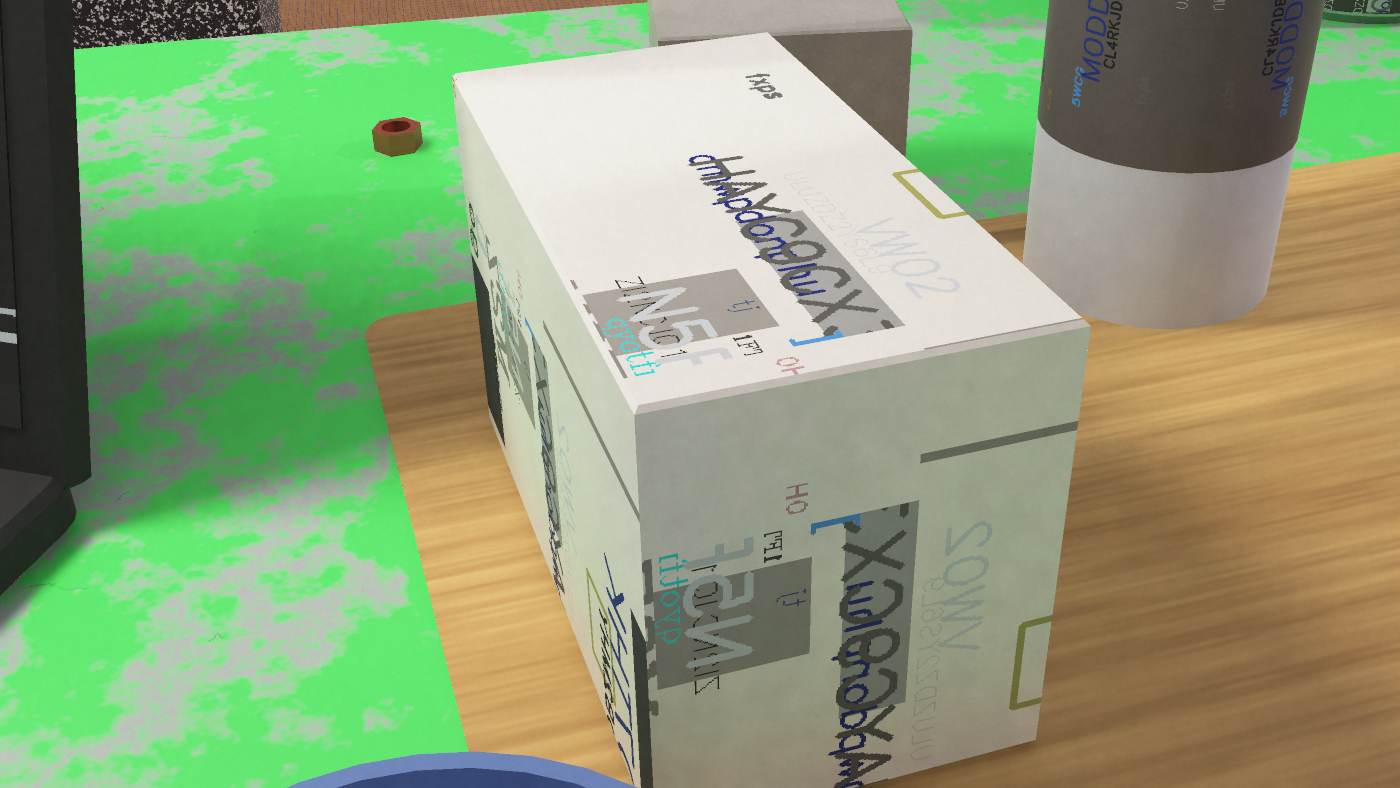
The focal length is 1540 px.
what depth is the spot at pixel (1241, 764) at
A: 16 centimeters
B: 25 centimeters
B: 25 centimeters
what depth is the spot at pixel (637, 455) at
A: 190 centimeters
B: 20 centimeters
C: 89 centimeters
D: 42 centimeters
B: 20 centimeters
what depth is the box at (767, 415) at
A: 12 centimeters
B: 4 centimeters
C: 7 centimeters
D: 20 centimeters
D: 20 centimeters
what depth is the spot at pixel (487, 348) at
A: 32 centimeters
B: 51 centimeters
C: 20 centimeters
A: 32 centimeters
what depth is the nut at (397, 136) at
A: 46 centimeters
B: 11 centimeters
C: 23 centimeters
D: 92 centimeters
A: 46 centimeters
what depth is the spot at pixel (918, 199) at
A: 24 centimeters
B: 43 centimeters
C: 14 centimeters
D: 8 centimeters
A: 24 centimeters
